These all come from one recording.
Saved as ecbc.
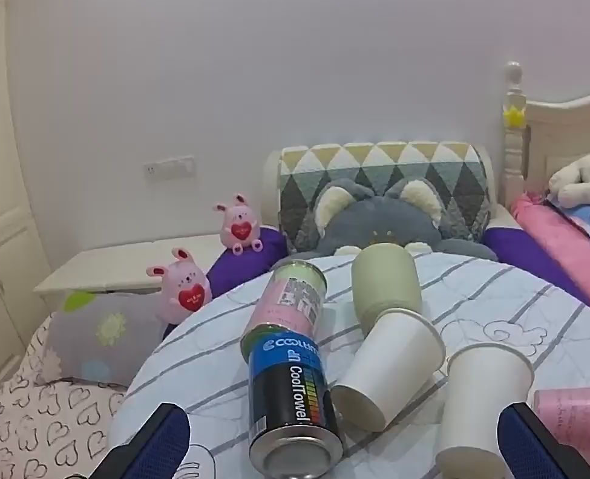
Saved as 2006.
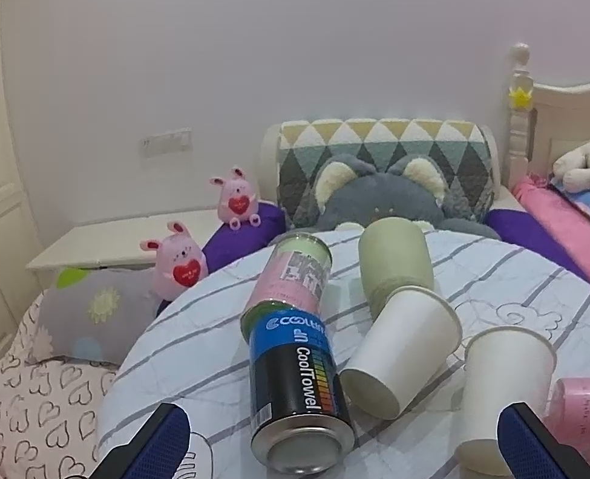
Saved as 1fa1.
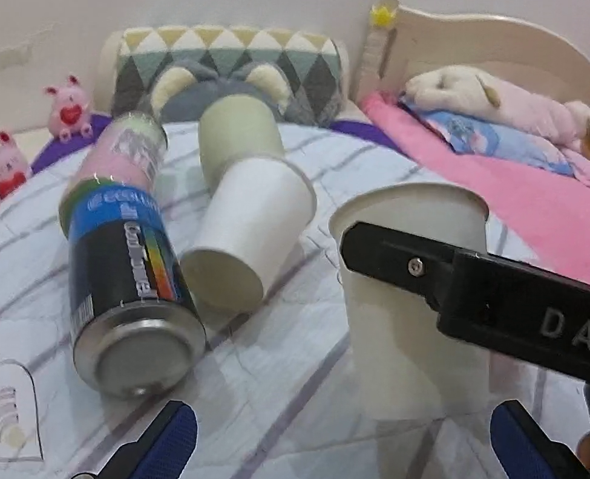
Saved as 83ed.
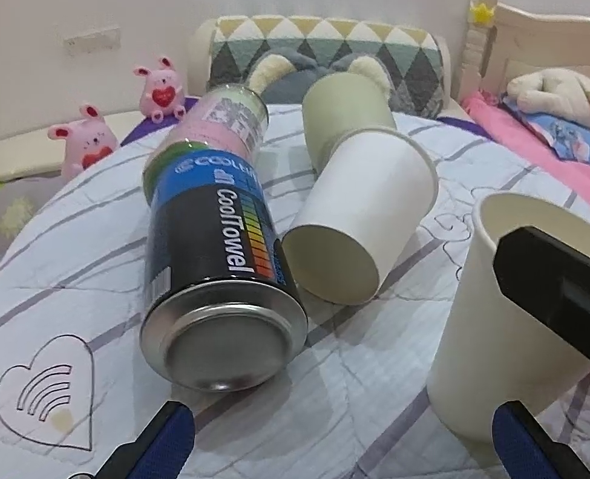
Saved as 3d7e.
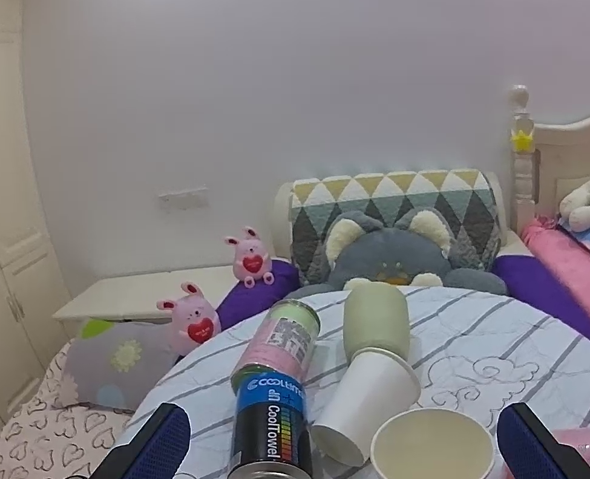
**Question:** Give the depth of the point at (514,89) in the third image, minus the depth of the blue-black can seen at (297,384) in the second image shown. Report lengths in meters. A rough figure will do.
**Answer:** 0.96 m

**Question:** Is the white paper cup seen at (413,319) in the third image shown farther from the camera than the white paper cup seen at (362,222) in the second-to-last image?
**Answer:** no

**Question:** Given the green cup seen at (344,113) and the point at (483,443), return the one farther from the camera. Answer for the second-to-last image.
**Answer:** the green cup seen at (344,113)

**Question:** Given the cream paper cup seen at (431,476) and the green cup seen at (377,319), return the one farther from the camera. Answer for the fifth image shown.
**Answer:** the green cup

